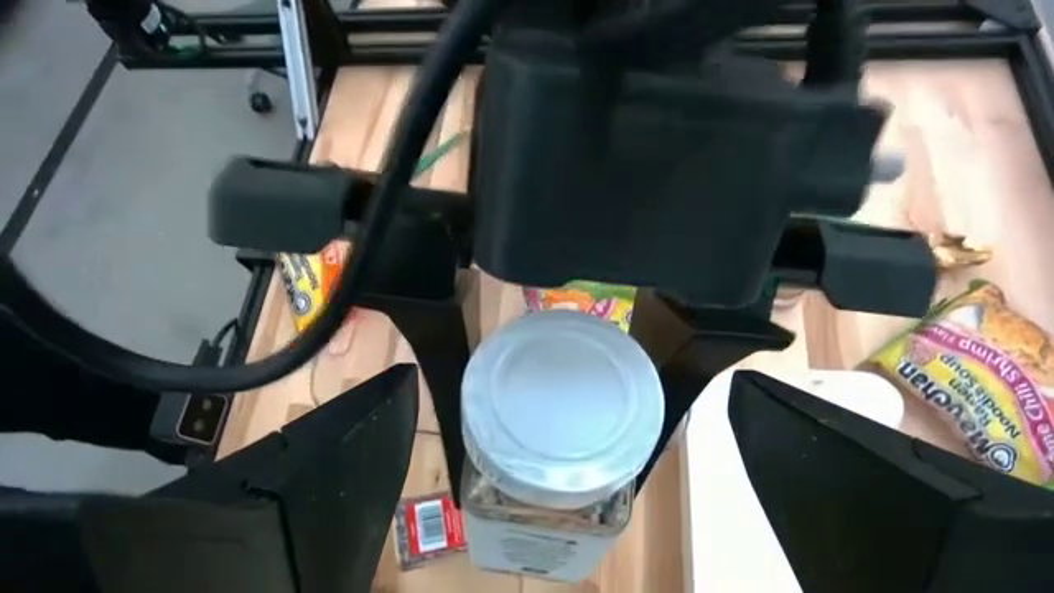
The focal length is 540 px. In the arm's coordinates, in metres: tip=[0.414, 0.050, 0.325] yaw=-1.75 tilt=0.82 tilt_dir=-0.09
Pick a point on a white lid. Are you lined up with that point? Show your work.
White lid: at (562, 404)
Where the gripper would land if lowered straight down: (580, 398)
Gap right in the picture ≈ -0.004 m
Gap up in the picture ≈ -0.002 m
Picture right, in the arm's axes = (cos(yaw), sin(yaw)) = (cos(-1.75), sin(-1.75)) = (-0.178, -0.984)
Picture up, in the arm's axes = (-sin(yaw), cos(yaw)) = (0.984, -0.178)
Move = gap right * picture right + gap up * picture up = -0.004 * (-0.178, -0.984) + (-0.002) * (0.984, -0.178) = (-0.001, 0.004) m
Goal = tip + move = (0.414, 0.050) + (-0.001, 0.004) = (0.413, 0.054) m
Distance to move = sqrt((-0.001)^2 + 0.004^2) = 0.004 m
Lined up (within 0.02 m)? 0.004 < 0.02, so yes
